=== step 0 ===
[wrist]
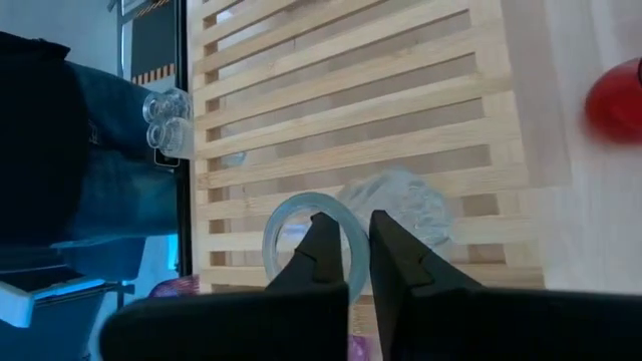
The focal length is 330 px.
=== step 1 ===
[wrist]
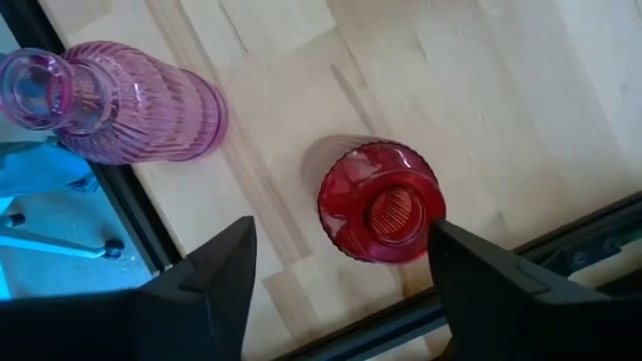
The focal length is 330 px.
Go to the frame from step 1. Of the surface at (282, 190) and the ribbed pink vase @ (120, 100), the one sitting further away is the surface at (282, 190).
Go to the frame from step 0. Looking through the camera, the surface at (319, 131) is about 24.1 centimetres away.
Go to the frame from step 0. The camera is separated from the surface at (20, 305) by 88.3 centimetres.
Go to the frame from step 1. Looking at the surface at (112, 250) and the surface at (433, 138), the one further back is the surface at (112, 250).
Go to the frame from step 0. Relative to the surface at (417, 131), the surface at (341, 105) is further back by 3.3 centimetres.
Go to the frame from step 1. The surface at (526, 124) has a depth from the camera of 23.6 centimetres.
